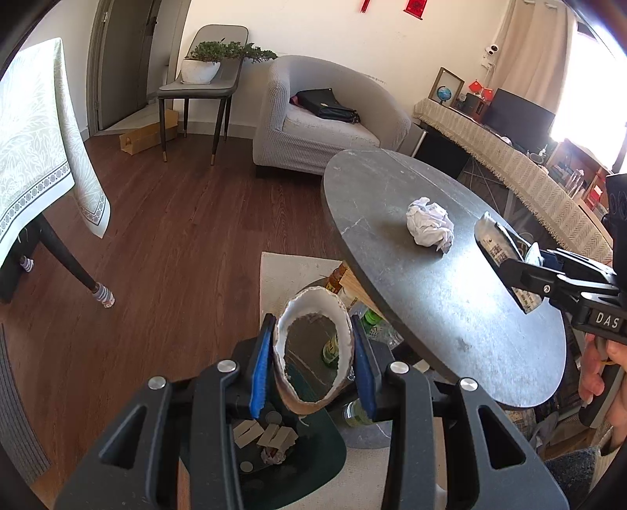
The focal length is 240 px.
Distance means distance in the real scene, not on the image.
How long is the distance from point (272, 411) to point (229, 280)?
421mm

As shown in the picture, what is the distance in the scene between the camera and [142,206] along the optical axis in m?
0.834

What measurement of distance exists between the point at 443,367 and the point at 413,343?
0.099 ft

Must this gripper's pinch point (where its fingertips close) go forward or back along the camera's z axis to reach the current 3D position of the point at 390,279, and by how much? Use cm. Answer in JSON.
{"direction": "forward", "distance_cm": 4.5}

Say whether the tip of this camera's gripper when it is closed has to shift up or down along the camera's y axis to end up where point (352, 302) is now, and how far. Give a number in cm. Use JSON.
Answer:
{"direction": "down", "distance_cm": 5.9}

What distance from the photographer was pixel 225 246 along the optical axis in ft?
2.705

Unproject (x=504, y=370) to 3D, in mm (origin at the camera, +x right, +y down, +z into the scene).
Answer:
(167, 95, 142)

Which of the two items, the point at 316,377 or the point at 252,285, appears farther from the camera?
the point at 252,285

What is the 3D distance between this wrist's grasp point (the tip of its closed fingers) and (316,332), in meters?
0.444

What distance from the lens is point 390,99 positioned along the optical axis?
1009mm

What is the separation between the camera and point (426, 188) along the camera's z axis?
0.340 meters

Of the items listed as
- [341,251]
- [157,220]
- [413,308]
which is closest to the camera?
[413,308]

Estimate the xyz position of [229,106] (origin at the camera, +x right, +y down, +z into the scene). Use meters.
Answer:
(-0.521, -0.970, 1.240)

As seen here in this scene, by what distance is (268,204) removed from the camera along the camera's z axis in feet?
3.451

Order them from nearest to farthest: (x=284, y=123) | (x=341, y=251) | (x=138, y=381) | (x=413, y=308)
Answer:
(x=413, y=308)
(x=341, y=251)
(x=138, y=381)
(x=284, y=123)

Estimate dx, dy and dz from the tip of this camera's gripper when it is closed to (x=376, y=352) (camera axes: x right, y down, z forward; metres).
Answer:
(0.026, 0.003, -0.041)

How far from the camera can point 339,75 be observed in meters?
1.145

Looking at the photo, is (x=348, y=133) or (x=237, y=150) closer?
(x=348, y=133)

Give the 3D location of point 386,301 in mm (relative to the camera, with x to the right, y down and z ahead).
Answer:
(52, 28, 160)

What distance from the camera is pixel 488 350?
6.00 inches

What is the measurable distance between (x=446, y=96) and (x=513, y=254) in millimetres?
1807

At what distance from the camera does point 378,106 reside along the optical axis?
1.046 meters

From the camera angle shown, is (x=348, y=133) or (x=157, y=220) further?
(x=348, y=133)

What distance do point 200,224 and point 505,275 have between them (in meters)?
0.940

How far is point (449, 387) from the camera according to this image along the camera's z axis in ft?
0.229

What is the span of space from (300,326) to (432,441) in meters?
0.524

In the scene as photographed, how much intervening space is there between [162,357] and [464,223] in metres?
0.727
